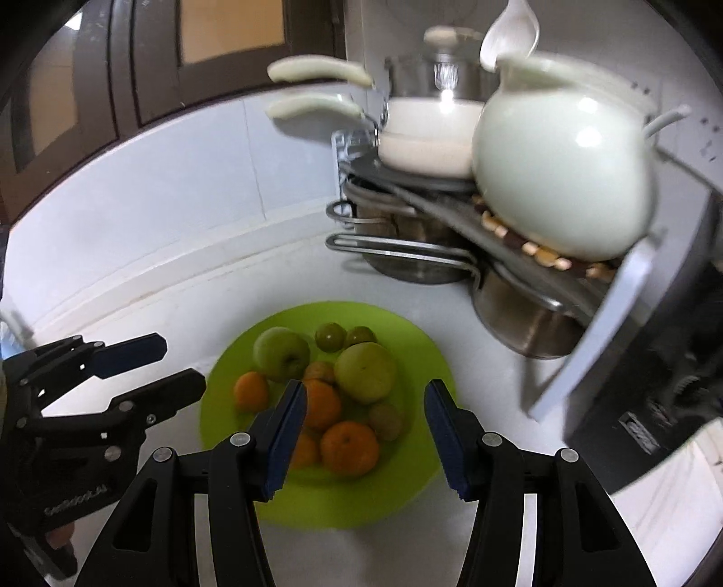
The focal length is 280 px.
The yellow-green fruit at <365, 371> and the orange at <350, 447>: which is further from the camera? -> The yellow-green fruit.
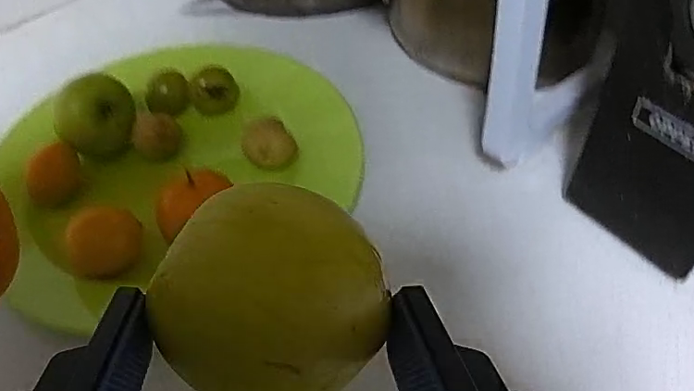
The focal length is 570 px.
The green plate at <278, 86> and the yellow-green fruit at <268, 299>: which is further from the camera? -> The green plate.
